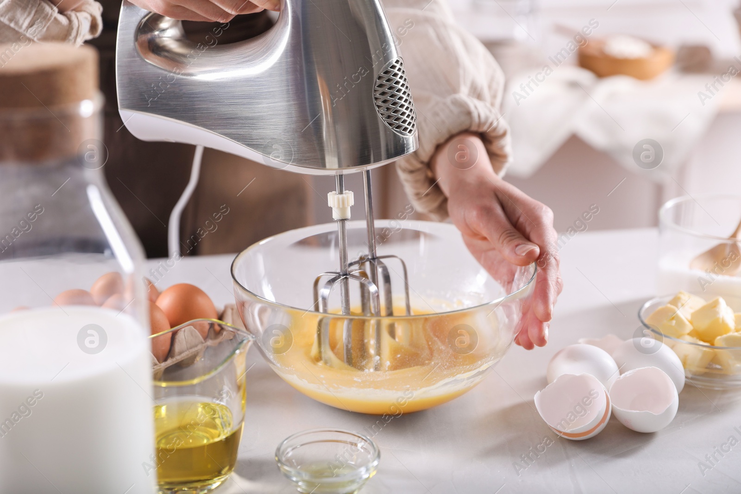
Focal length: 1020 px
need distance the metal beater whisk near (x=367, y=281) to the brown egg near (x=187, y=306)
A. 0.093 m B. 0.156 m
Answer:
B
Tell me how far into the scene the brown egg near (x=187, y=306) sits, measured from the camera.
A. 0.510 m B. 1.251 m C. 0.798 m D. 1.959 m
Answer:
C
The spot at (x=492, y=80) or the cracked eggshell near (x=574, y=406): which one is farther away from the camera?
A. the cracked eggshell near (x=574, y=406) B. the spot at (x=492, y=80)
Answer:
B
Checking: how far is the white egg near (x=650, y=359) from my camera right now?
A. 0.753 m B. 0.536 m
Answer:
A
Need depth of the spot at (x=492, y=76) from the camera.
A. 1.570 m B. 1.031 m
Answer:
B
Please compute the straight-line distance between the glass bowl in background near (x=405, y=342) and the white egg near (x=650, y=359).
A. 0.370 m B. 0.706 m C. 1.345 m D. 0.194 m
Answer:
D
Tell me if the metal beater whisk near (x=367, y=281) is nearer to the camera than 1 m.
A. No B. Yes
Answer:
B
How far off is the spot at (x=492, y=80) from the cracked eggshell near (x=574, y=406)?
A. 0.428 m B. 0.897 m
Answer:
A
